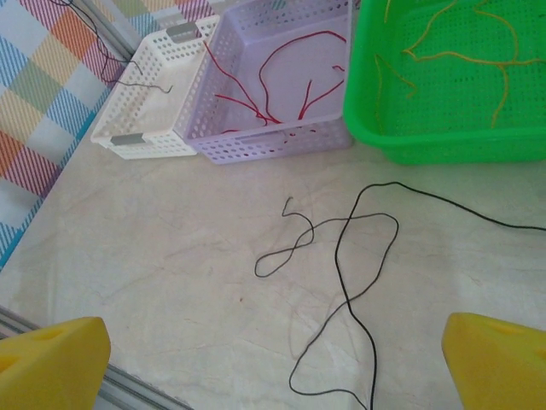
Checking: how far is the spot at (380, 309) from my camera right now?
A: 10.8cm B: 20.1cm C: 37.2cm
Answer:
C: 37.2cm
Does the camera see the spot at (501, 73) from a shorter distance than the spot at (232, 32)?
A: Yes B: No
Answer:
A: Yes
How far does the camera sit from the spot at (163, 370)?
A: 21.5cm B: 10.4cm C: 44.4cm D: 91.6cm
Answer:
C: 44.4cm
